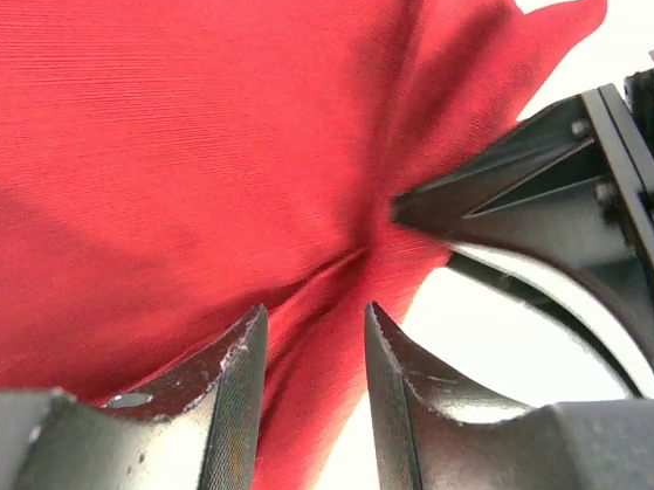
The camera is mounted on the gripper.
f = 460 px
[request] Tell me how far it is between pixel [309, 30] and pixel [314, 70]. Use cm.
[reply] approximately 1.3 cm
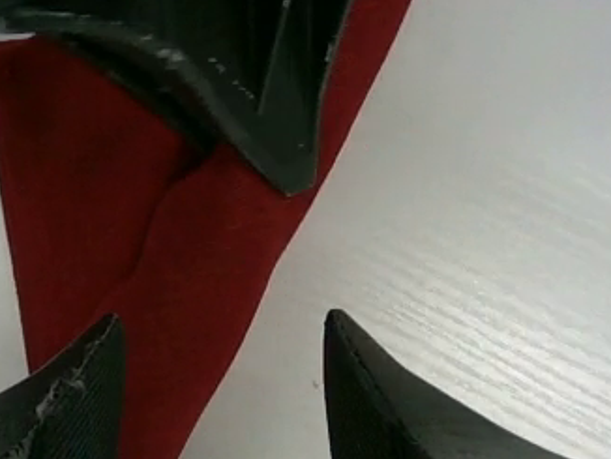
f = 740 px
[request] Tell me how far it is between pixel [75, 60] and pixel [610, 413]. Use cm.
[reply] approximately 20.3 cm
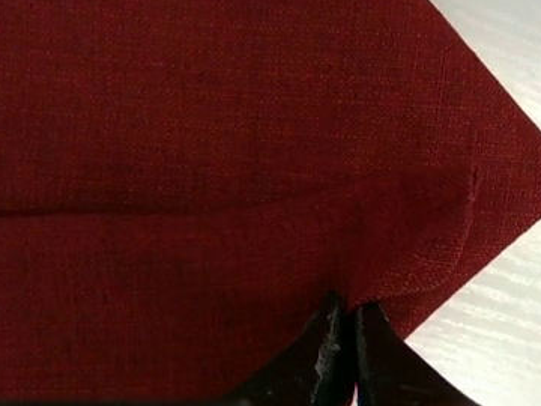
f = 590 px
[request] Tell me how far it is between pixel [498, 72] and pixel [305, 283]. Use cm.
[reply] approximately 8.0 cm
